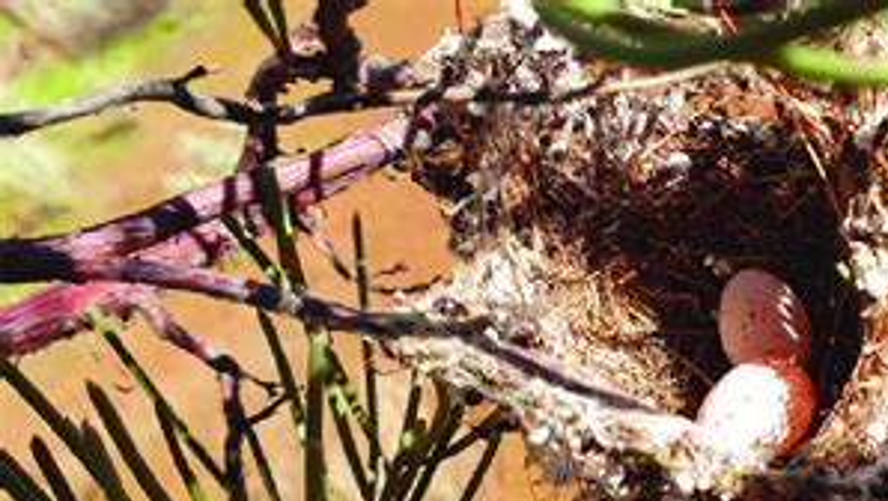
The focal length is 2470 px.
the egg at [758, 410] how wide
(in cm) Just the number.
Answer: 1.4
